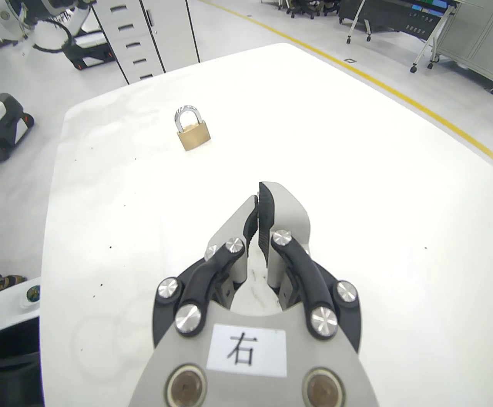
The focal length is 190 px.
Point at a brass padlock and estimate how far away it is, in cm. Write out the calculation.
Pixel: (194, 135)
Endpoints: (181, 107), (198, 145)
Size in the image = √((198 − 181)² + (145 − 107)²) = 42 px
Physical size ≈ 6.0 cm
Depth = focal length × physical size / size in the image = 190 × 6.0 / 42 = 27.1 cm
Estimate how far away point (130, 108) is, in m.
0.377
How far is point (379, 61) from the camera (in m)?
2.105
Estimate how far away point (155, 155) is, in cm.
28.8
